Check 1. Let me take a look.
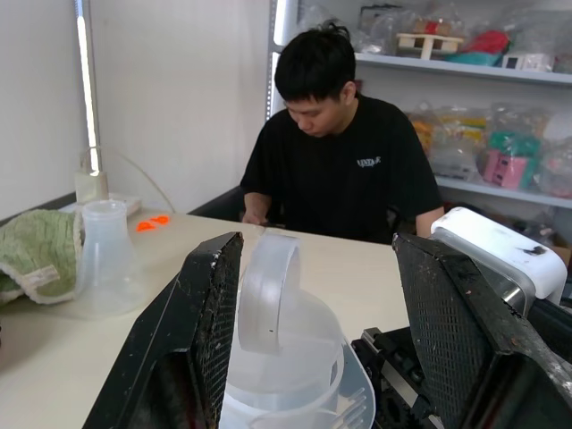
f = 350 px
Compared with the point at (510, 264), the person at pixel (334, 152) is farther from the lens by 82.0 centimetres.
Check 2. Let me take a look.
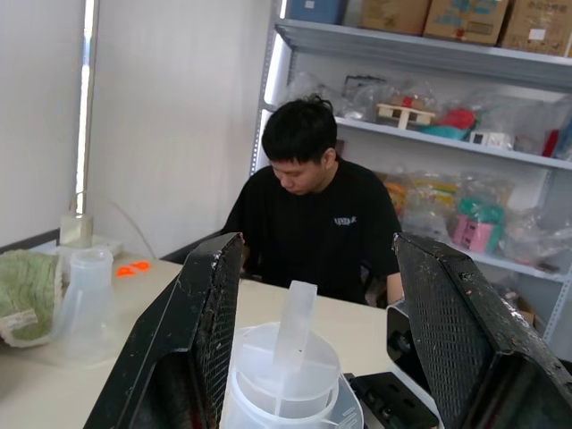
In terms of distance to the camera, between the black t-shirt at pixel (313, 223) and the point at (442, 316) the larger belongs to the black t-shirt at pixel (313, 223).
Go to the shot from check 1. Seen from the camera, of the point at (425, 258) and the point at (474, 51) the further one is the point at (474, 51).
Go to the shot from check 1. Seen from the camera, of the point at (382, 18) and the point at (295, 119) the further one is the point at (382, 18).
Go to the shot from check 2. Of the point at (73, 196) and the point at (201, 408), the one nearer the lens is the point at (201, 408).
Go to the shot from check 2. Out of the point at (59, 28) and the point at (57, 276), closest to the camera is the point at (57, 276).
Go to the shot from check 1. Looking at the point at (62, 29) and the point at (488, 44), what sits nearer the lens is the point at (62, 29).
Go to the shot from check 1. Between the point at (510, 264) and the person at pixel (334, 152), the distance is 84.4 centimetres.
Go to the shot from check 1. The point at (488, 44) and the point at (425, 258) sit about 164.9 centimetres from each other.
